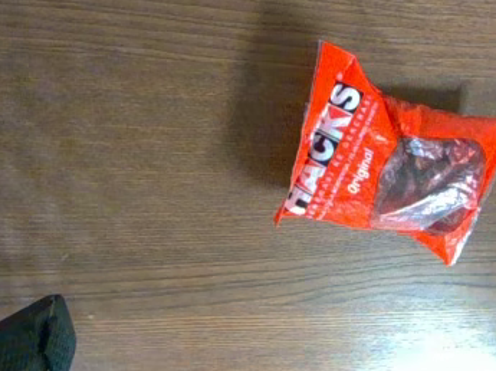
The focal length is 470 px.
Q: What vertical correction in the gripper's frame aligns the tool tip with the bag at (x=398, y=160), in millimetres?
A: It's 65 millimetres down.
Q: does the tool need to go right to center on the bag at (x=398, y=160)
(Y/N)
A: Y.
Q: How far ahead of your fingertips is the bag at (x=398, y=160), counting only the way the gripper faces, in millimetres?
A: About 200 millimetres along the axis.
